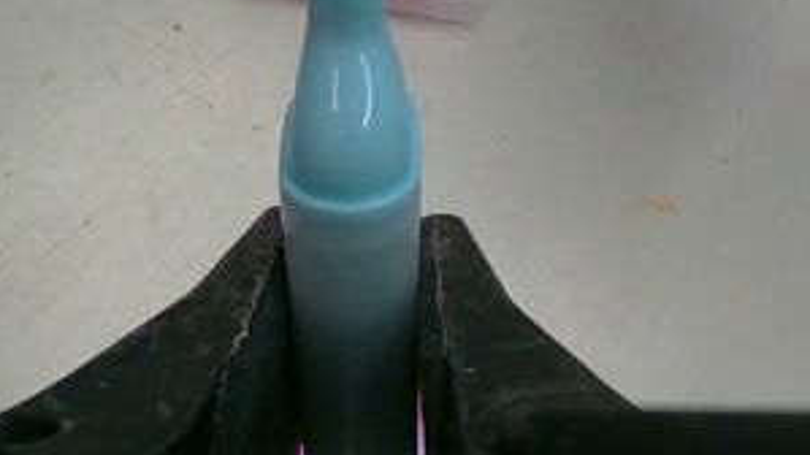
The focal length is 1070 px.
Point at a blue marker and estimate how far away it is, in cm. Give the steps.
Pixel: (348, 96)
Endpoints: (288, 272), (418, 272)
Apparent size = 418 - 288 = 130 px
Physical size ≈ 1.3 cm
Distance from the camera = focal length · physical size / apparent size = 1070 · 1.3 / 130 = 10.7 cm
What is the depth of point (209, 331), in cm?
10.0
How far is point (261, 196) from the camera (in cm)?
31.9
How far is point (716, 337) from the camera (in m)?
0.358
